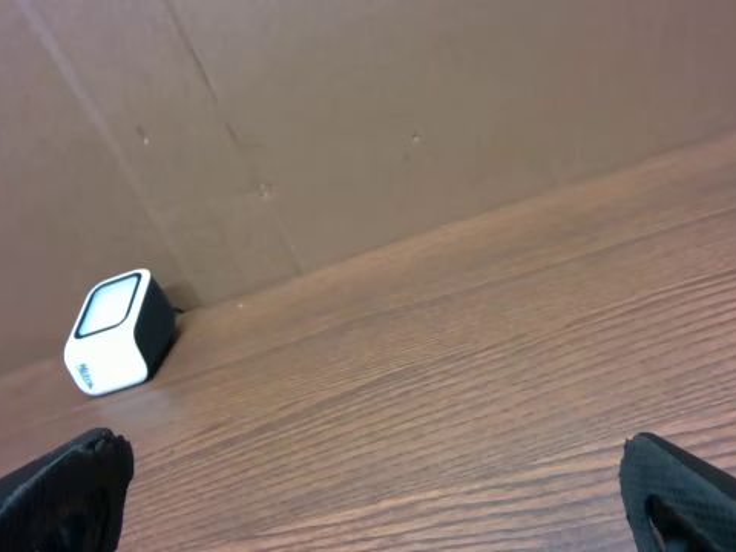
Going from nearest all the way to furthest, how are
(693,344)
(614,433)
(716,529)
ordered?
(716,529)
(614,433)
(693,344)

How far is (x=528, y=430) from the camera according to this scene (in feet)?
0.998

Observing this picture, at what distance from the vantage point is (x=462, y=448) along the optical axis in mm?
312

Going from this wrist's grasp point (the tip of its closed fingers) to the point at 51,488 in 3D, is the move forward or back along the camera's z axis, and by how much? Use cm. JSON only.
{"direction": "back", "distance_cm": 2.0}

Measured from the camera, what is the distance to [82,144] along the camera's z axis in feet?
1.934

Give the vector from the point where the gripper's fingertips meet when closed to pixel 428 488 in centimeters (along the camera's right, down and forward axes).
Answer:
(3.3, 9.3, 20.2)

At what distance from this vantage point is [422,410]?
35.5 cm

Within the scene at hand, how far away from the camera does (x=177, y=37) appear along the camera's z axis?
531mm

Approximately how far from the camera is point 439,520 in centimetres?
27.5

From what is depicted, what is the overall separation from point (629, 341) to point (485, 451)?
0.129 metres

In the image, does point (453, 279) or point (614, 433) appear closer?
point (614, 433)

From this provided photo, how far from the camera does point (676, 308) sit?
1.130 ft

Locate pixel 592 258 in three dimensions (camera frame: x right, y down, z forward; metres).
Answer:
(0.201, -0.016, 0.437)

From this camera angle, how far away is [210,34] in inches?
20.80

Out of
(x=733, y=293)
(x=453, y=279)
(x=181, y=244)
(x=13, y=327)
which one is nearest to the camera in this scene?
(x=733, y=293)

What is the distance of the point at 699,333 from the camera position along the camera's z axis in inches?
12.50

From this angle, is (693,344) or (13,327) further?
(13,327)

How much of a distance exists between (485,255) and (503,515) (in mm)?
297

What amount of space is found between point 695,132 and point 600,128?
111 mm

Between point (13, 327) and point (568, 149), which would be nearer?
point (568, 149)

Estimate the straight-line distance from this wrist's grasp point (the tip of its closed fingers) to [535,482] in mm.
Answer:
215

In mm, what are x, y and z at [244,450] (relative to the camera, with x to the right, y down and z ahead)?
(-96, 136, 392)

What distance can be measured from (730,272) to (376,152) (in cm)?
37.0

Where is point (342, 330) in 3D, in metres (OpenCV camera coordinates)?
(-0.024, 0.053, 0.493)

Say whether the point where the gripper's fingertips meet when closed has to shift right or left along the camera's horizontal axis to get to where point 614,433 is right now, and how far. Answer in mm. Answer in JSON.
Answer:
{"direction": "right", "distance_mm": 138}

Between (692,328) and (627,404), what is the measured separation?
0.079 m

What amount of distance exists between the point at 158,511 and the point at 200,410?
109 mm
